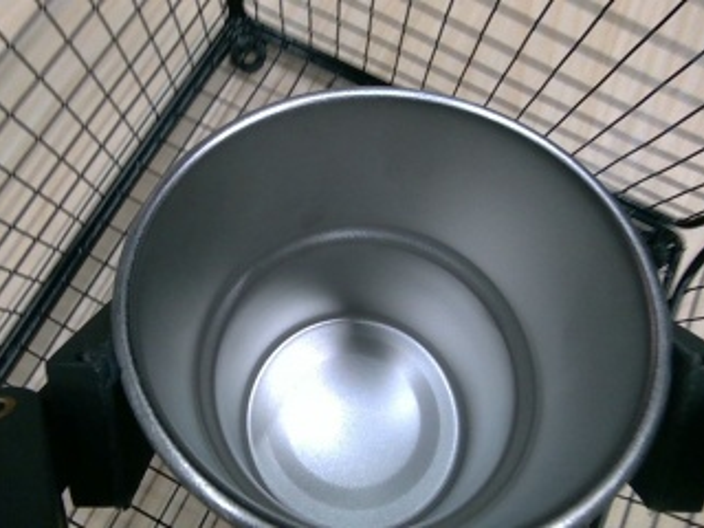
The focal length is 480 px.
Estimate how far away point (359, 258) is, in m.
0.111
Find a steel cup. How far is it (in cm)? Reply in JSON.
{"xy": [386, 331], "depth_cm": 12.2}
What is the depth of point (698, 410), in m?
0.067
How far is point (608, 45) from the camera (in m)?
0.215
